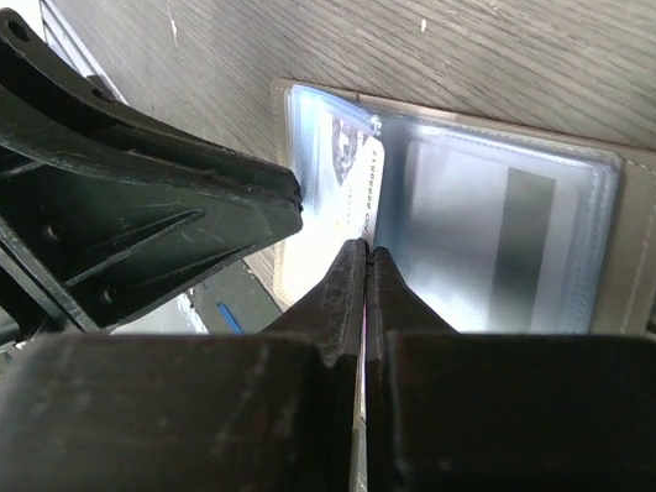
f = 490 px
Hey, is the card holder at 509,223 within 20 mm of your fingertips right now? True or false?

False.

